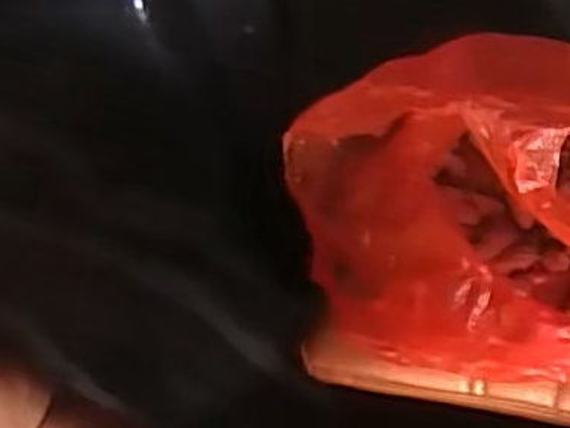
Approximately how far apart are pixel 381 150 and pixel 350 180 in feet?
0.090

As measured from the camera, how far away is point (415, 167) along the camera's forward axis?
1.818 feet

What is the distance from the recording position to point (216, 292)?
1.024 metres

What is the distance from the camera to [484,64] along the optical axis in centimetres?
52.0

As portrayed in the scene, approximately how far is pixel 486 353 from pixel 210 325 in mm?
565

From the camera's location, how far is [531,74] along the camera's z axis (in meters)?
0.495

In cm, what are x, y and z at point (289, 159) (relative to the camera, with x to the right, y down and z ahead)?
(0.5, -3.4, 58.9)

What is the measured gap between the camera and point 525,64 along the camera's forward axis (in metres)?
0.503

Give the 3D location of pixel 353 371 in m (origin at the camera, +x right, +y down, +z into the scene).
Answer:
(0.044, 0.099, 0.586)

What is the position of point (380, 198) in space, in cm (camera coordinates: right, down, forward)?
(5.5, -0.9, 53.6)

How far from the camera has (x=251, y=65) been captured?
1074 mm

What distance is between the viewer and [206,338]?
1.018 meters

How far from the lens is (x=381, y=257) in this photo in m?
0.537

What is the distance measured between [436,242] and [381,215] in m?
0.036

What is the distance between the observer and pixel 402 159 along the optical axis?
1.832ft
